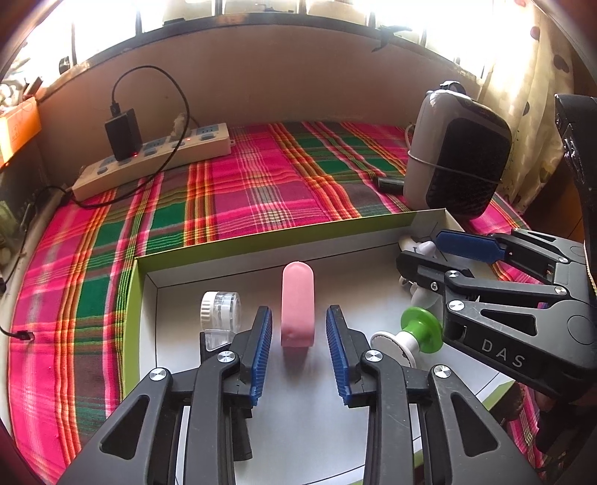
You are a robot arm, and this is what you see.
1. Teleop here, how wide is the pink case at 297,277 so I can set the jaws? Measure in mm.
17 millimetres.
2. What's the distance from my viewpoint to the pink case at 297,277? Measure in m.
0.127 metres.
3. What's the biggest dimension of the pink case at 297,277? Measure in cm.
4.8 centimetres.
